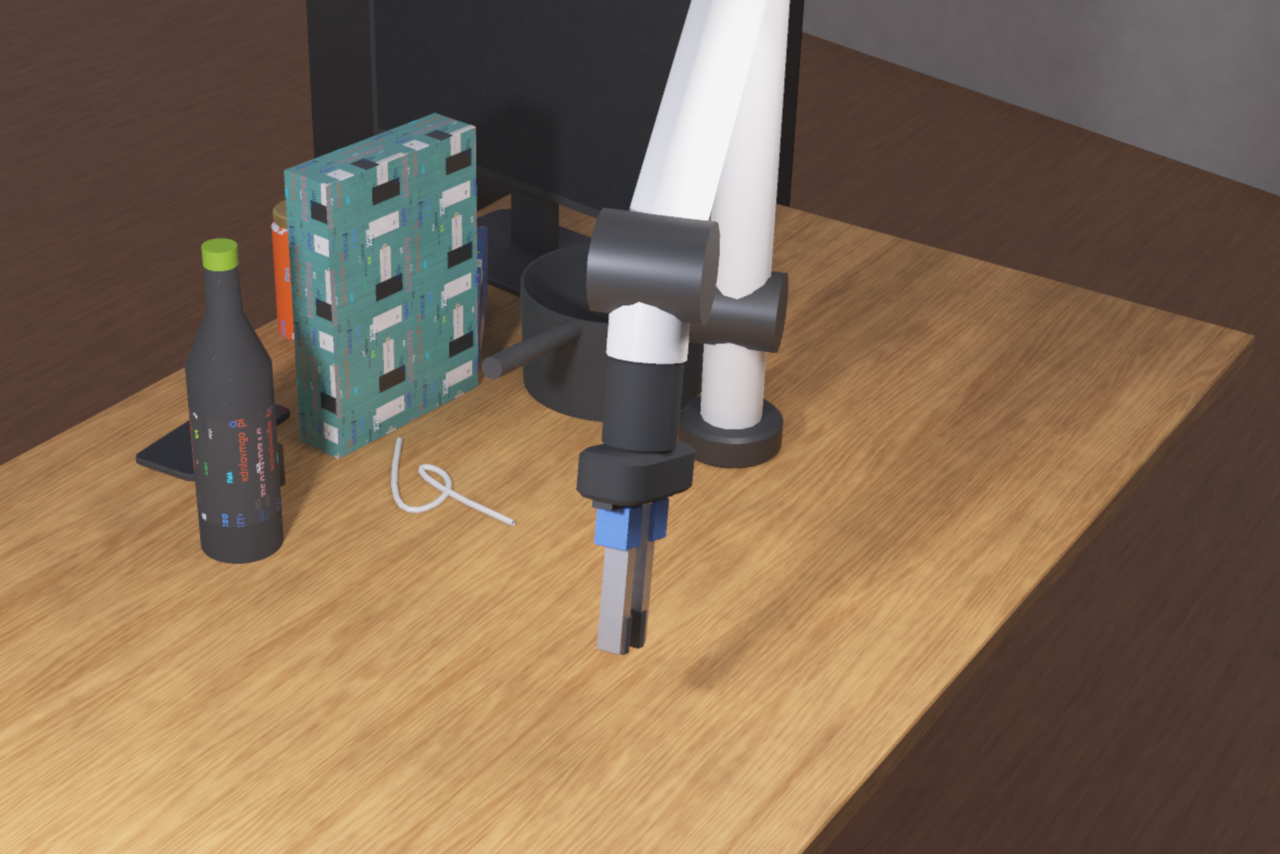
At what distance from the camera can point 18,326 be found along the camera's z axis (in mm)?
4035

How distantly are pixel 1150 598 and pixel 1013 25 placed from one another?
229.8cm

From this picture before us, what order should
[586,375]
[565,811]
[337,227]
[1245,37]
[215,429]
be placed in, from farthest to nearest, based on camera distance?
[1245,37]
[586,375]
[337,227]
[215,429]
[565,811]

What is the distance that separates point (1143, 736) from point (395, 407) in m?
1.43

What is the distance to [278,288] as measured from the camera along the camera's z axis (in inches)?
87.85

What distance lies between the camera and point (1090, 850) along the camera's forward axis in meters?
2.78

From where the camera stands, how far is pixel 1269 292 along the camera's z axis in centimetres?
434.4

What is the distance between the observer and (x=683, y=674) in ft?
5.72

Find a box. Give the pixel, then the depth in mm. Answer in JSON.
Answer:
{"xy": [383, 281], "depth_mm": 2003}

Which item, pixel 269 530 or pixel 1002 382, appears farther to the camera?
pixel 1002 382

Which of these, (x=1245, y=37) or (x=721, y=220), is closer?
(x=721, y=220)

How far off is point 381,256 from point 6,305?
2358 millimetres

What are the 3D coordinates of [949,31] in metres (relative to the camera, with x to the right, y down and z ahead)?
(0.811, -1.036, 5.366)

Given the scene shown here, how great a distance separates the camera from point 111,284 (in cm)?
421.1

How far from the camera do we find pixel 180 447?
6.676ft

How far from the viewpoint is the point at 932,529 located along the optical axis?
195.9 centimetres

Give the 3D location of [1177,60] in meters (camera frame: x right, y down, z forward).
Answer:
(1.283, -0.875, 4.892)

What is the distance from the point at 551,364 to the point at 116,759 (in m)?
0.67
